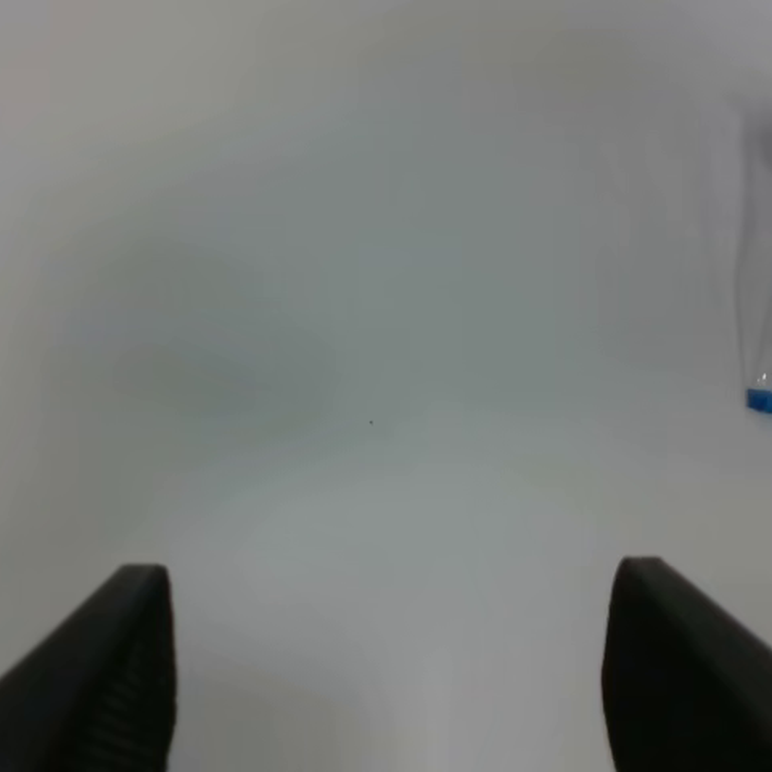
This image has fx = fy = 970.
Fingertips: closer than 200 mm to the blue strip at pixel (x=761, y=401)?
no
